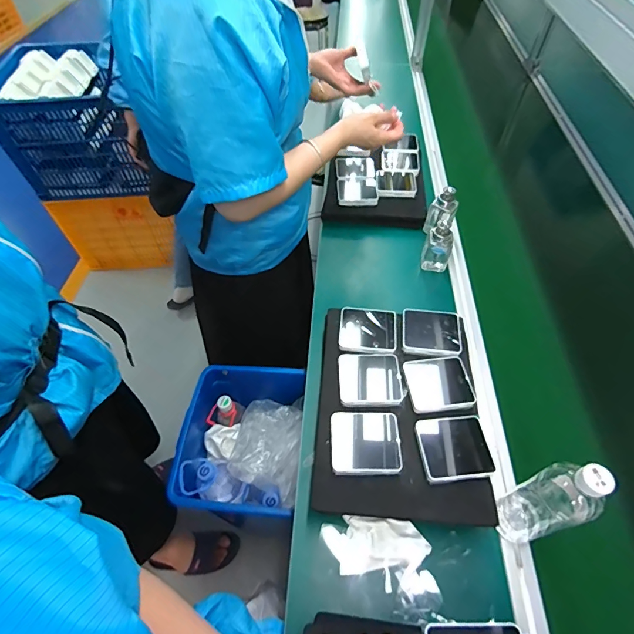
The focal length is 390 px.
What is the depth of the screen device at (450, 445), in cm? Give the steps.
Opposite edges: (420, 454), (486, 442)
Physical size ~ 9.7 cm
Apparent size = sqrt((486 - 420)**2 + (454 - 442)**2) = 67 px
Depth = focal length * physical size / apparent size = 390 * 9.7 / 67 = 56.5 cm
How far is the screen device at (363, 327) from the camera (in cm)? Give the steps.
Opposite edges: (339, 330), (395, 330)
Physical size ~ 10.1 cm
Apparent size = 395 - 339 = 56 px
Depth = focal length * physical size / apparent size = 390 * 10.1 / 56 = 70.3 cm
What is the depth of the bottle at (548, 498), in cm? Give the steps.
Opposite edges: (498, 520), (615, 480)
Physical size ~ 15.7 cm
Apparent size = sqrt((615 - 498)**2 + (520 - 480)**2) = 124 px
Depth = focal length * physical size / apparent size = 390 * 15.7 / 124 = 49.4 cm
